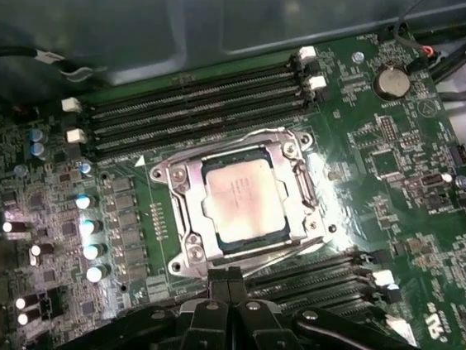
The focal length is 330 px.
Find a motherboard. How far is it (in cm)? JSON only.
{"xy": [307, 167], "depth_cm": 20.2}
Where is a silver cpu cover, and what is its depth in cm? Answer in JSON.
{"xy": [246, 207], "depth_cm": 18.9}
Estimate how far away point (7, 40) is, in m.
0.154
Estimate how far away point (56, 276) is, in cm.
18.7
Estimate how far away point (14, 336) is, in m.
0.178
